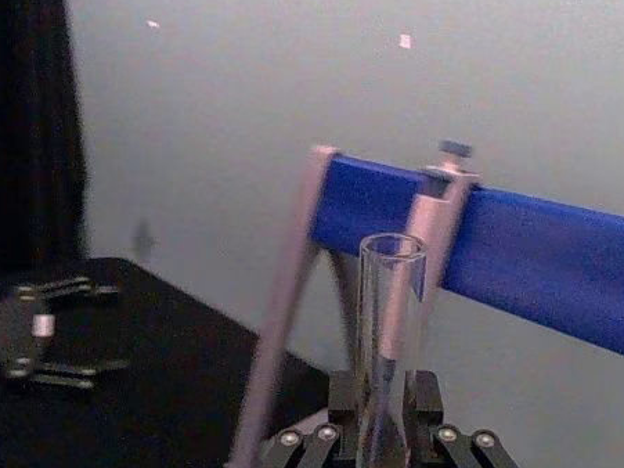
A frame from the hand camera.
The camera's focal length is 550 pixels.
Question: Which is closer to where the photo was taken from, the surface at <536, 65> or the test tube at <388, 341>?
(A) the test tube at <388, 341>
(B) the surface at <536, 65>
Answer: (A) the test tube at <388, 341>

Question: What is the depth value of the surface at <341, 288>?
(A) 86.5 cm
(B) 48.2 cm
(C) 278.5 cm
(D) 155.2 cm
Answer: (B) 48.2 cm

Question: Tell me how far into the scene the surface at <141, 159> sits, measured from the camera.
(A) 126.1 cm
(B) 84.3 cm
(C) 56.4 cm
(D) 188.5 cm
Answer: (B) 84.3 cm

